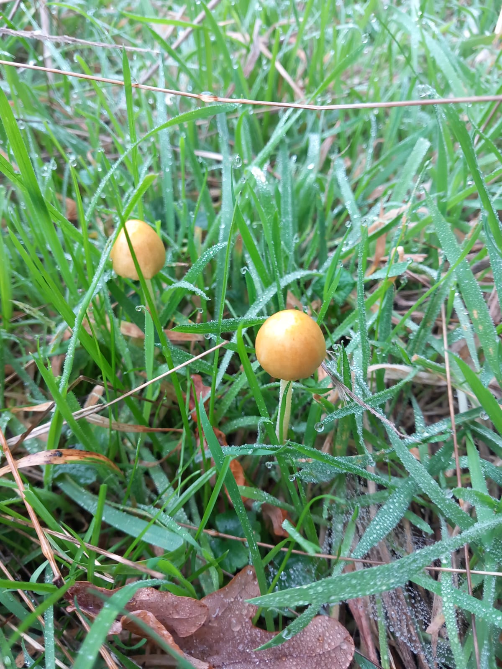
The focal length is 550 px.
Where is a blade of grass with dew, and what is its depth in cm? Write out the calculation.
Position in the image: (235, 500)
Opposite edges: (201, 400), (271, 627)
Apparent span = √((271 - 201)² + (627 - 400)²) = 238 px
True span ≈ 6.3 cm
Depth = focal length × true span / apparent span = 550 × 6.3 / 238 = 14.6 cm
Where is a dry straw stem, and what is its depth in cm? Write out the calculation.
Position in the image: (113, 401)
Opposite edges: (7, 443), (224, 343)
Apparent span = √((224 - 7)² + (443 - 343)²) = 239 px
True span ≈ 7.4 cm
Depth = focal length × true span / apparent span = 550 × 7.4 / 239 = 17.0 cm
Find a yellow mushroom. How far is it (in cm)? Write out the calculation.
Position in the image: (289, 352)
Opposite edges: (283, 439), (293, 309)
Apparent span = √((293 - 283)² + (439 - 309)²) = 130 px
True span ≈ 3.4 cm
Depth = focal length × true span / apparent span = 550 × 3.4 / 130 = 14.4 cm
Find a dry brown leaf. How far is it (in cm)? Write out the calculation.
Position in the image: (144, 601)
Opposite edges: (65, 594), (206, 617)
Apparent span = √((206 - 65)² + (617 - 594)²) = 143 px
True span ≈ 3.8 cm
Depth = focal length × true span / apparent span = 550 × 3.8 / 143 = 14.6 cm
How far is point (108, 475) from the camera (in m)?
0.173
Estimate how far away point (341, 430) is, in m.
0.168
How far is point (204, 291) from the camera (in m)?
0.205
